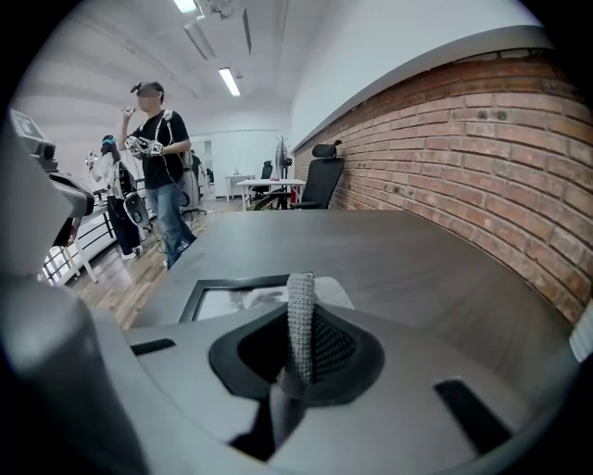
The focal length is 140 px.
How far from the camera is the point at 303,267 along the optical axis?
0.712 ft

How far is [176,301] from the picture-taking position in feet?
0.437

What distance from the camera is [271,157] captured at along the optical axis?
410.5 cm

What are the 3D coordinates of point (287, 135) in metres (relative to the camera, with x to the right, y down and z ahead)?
(-0.381, -3.080, 3.858)

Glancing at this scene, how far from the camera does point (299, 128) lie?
238.9 centimetres

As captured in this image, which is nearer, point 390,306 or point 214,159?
point 390,306

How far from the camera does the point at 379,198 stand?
0.794 metres

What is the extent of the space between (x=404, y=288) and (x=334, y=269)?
0.365 feet

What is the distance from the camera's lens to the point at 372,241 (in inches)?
12.00

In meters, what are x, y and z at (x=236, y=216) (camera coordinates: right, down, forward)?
(-0.209, -0.058, 0.438)

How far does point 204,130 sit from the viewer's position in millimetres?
3325

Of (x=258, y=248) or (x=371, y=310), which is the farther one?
(x=258, y=248)

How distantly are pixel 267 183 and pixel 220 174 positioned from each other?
141.03 inches

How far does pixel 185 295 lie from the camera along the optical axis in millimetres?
144

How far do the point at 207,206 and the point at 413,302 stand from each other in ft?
14.827

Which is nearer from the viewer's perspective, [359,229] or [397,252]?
[397,252]

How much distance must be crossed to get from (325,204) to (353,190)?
0.261 m

